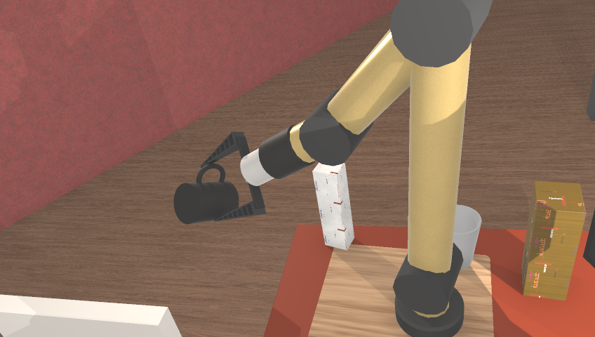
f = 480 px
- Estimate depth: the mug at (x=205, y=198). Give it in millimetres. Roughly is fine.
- I'd estimate 875mm.
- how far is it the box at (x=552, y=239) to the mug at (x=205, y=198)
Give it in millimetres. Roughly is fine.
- Looks like 572mm.
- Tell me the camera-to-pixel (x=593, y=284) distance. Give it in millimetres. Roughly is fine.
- The depth is 806mm.
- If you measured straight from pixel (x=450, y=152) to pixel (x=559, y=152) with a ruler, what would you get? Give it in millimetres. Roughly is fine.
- Around 2337mm.
